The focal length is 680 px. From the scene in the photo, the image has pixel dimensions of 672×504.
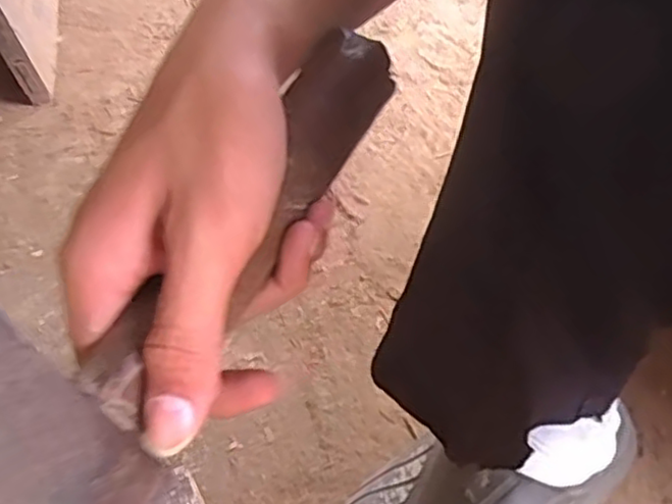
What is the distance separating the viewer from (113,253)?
0.21 meters

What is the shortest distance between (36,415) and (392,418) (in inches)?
16.28

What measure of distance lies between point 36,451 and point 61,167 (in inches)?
24.18

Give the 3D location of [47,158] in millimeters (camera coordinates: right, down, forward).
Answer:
(-331, -107, 738)

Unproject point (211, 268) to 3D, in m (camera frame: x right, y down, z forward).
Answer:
(-0.037, 0.004, 0.198)

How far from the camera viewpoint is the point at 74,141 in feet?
2.49

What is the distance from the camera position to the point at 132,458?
21.1cm

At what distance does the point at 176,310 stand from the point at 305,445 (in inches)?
14.51

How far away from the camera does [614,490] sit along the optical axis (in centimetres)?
53.9

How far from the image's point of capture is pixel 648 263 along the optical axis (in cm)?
35.2

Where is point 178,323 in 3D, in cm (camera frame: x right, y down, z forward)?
(-4.6, 2.0, 19.6)

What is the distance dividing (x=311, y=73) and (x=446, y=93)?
62.1cm

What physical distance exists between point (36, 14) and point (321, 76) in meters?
0.80

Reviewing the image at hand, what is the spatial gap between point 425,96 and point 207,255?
2.288 feet

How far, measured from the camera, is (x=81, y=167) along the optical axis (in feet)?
2.40

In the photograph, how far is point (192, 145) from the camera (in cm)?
19.8

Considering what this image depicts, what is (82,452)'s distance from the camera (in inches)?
7.57

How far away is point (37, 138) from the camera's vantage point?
0.76 m
